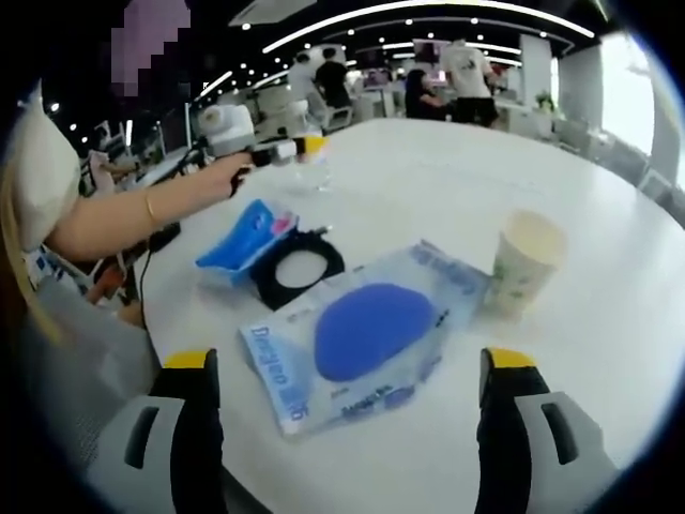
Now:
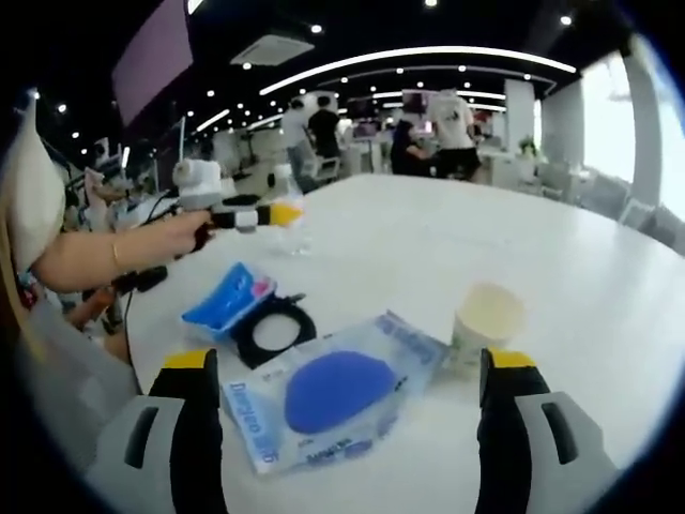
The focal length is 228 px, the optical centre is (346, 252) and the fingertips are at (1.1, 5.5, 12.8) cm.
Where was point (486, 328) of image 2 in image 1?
[534, 251]
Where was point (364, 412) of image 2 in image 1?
[403, 353]
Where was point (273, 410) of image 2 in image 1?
[301, 356]
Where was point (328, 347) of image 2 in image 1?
[359, 280]
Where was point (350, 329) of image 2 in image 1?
[382, 260]
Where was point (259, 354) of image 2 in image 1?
[283, 293]
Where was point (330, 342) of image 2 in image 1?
[361, 274]
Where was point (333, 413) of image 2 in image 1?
[369, 356]
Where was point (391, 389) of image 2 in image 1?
[431, 324]
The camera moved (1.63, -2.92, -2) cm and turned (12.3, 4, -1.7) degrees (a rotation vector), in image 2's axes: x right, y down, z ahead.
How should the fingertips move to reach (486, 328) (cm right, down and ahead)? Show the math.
In image 1: (534, 251)
Lens distortion: too large to triangulate
Depth ≈ 15.1 cm
Right of the camera ≈ 11.2 cm
Down from the camera ≈ 6.1 cm
Offset = (right, down, depth) − fingertips = (11.2, 6.1, 15.1) − (1.1, 5.5, 12.8) = (10.1, 0.6, 2.3) cm
If I closed now, would that point be between the fingertips? no
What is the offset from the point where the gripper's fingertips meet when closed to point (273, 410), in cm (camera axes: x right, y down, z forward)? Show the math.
In image 1: (301, 356)
Lens distortion: too large to triangulate
Depth ≈ 16.8 cm
Right of the camera ≈ -6.9 cm
Down from the camera ≈ 14.8 cm
Offset = (right, down, depth) − fingertips = (-6.9, 14.8, 16.8) − (1.1, 5.5, 12.8) = (-8.0, 9.3, 4.0) cm
If I closed now, would that point be between the fingertips? no
